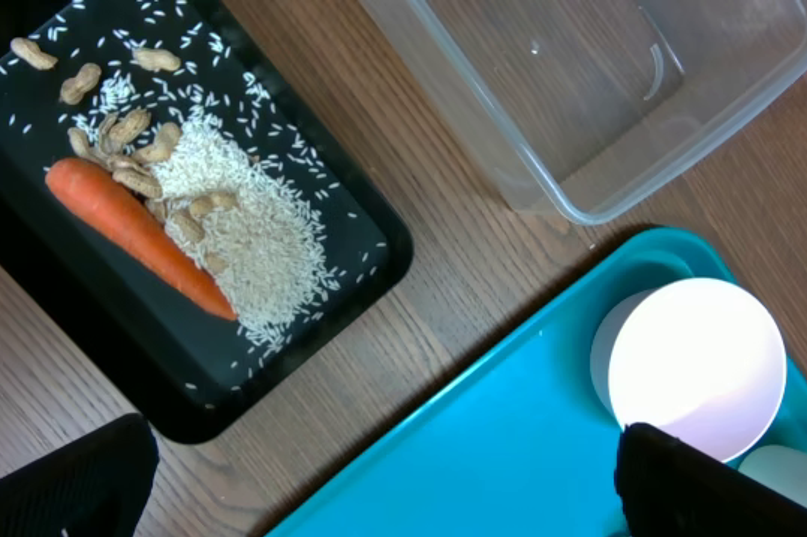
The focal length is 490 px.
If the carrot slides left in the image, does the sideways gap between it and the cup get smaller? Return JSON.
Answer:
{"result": "no"}
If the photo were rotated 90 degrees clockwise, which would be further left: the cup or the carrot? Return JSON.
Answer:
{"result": "the cup"}
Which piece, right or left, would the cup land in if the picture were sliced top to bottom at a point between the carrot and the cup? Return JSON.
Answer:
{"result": "right"}
